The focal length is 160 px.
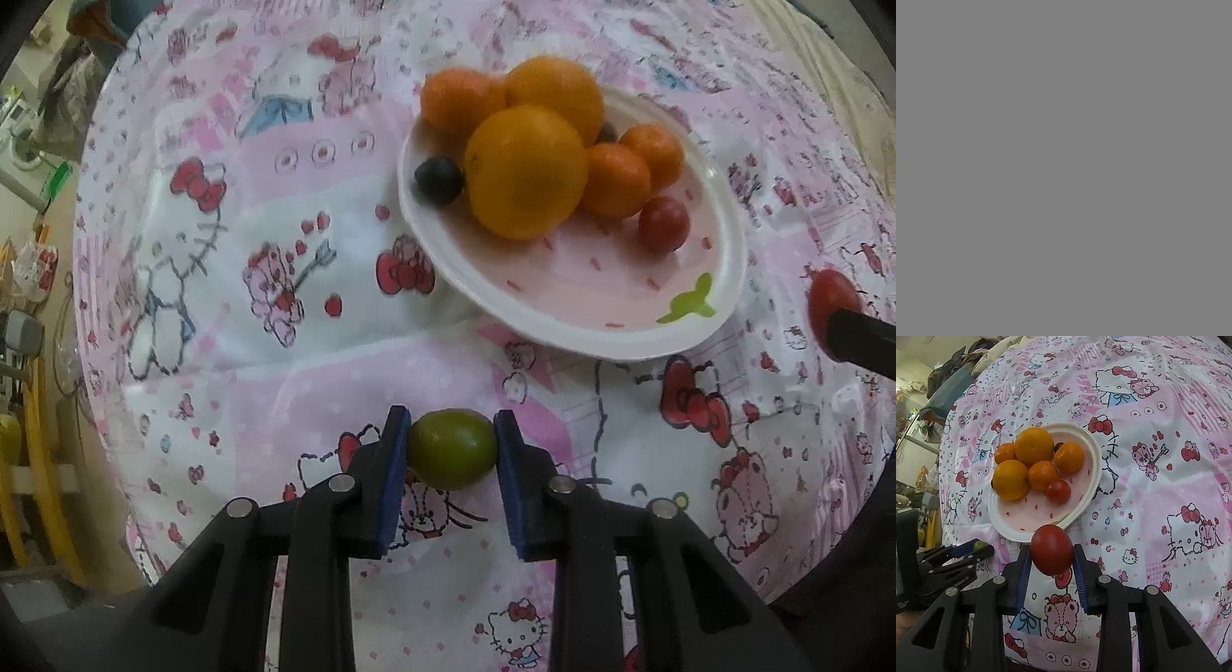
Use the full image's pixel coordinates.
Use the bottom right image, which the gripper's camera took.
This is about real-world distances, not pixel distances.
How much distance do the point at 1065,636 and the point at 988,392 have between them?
66.5 cm

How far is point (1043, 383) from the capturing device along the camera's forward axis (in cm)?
32.6

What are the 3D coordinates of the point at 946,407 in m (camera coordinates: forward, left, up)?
(0.389, 0.414, 0.359)

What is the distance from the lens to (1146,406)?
186 mm

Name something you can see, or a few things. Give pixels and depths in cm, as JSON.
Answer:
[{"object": "larger red tomato", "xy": [1051, 553], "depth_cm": 10.7}, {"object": "pink cartoon-print cloth", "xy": [1176, 465], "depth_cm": 16.1}, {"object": "green fruit", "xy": [980, 544], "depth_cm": 23.1}]

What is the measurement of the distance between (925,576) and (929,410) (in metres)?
0.556

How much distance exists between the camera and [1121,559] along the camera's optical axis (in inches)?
6.01

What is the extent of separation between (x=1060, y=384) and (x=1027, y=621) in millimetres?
442

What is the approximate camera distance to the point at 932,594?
4.01 inches

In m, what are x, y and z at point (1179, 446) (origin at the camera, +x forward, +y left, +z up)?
(0.160, -0.150, 0.074)

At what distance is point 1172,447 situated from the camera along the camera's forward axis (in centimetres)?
16.6

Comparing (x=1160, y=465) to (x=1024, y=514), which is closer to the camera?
(x=1160, y=465)

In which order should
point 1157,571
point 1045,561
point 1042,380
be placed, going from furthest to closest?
point 1042,380 > point 1157,571 > point 1045,561

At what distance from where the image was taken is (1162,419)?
0.555 feet

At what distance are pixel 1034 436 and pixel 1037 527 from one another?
0.131 m

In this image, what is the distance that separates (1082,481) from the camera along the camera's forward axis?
0.212m

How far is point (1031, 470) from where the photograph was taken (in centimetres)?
21.8
